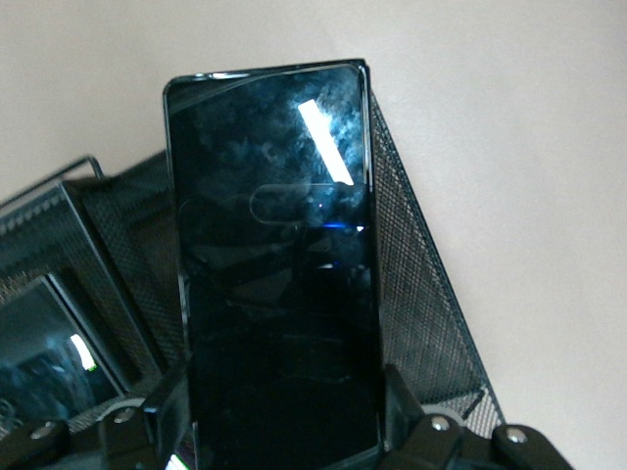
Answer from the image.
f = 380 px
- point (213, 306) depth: 12.5 cm
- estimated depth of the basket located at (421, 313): 30.2 cm
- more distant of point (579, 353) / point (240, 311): point (579, 353)
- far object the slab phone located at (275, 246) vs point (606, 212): point (606, 212)
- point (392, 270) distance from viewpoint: 29.9 cm
